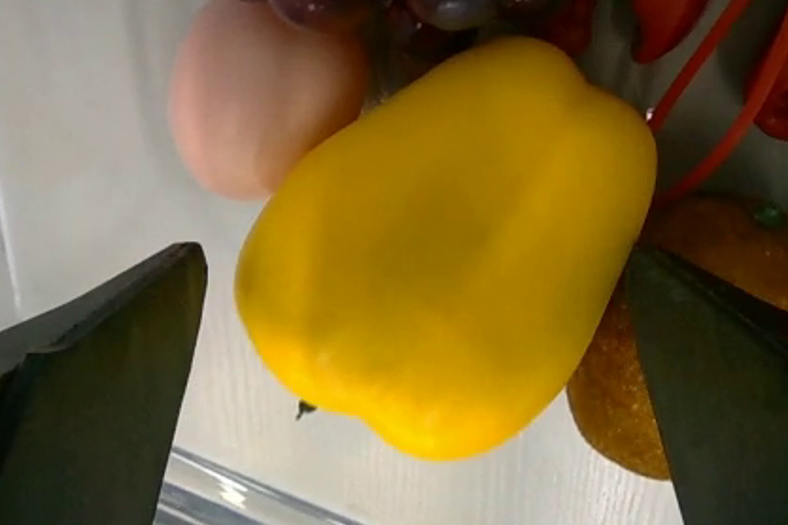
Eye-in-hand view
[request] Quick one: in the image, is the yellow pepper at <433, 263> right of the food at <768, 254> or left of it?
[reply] left
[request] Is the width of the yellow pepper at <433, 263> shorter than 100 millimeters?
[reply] Yes.
